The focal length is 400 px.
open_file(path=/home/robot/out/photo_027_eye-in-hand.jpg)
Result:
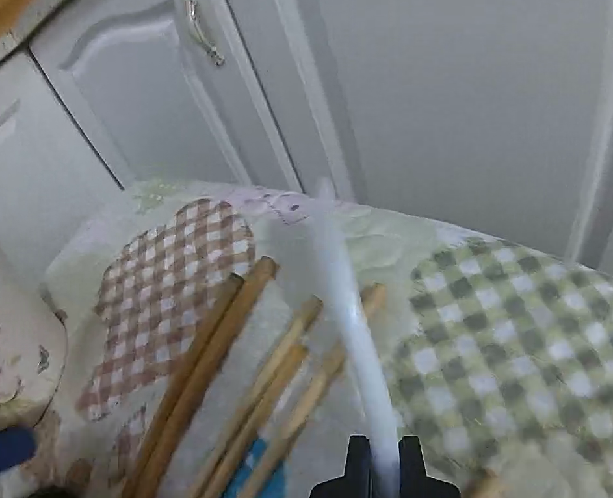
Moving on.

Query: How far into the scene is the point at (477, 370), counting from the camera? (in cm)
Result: 12.3 cm
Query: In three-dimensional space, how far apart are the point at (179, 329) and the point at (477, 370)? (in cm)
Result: 13.7 cm
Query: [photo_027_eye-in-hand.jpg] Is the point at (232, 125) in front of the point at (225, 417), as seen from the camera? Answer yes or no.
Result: no
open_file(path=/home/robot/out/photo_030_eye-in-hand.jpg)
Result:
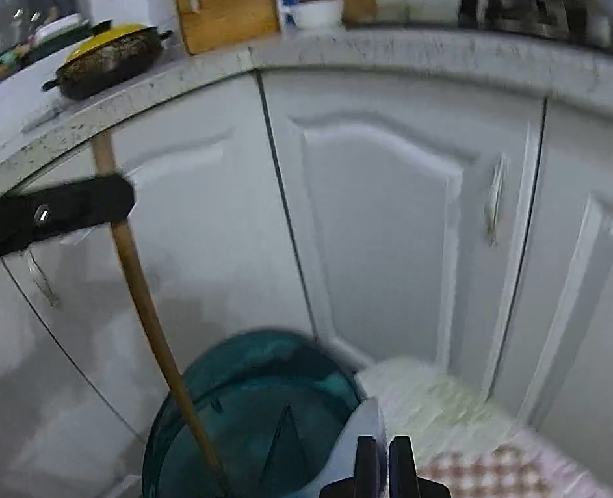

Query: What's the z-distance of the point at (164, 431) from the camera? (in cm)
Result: 18.4 cm
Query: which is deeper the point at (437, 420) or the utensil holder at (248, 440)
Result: the point at (437, 420)
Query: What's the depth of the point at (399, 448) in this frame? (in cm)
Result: 10.2 cm
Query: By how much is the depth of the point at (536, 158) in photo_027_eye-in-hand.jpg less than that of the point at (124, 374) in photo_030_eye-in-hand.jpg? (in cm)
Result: 29.5 cm
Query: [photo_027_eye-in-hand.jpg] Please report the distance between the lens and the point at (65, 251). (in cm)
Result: 30.7 cm
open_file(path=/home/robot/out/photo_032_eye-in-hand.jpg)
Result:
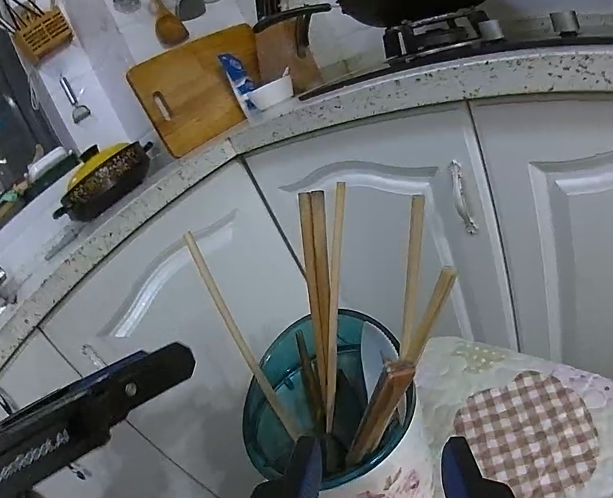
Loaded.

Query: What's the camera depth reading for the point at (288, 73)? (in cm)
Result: 91.8 cm
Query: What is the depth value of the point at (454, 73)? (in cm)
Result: 38.5 cm
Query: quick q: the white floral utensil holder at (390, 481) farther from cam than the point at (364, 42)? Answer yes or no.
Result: no
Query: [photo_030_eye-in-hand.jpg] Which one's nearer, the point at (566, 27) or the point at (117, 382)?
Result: the point at (566, 27)
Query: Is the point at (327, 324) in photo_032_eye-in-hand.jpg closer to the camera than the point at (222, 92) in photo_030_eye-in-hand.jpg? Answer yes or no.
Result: yes
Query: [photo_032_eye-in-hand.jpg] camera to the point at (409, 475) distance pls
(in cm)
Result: 21.3 cm
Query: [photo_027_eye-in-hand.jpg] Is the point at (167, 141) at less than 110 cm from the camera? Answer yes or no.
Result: yes
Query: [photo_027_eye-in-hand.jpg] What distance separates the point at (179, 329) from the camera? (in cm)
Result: 18.7 cm
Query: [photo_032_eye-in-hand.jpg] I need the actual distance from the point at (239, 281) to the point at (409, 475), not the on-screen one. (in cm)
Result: 58.5 cm
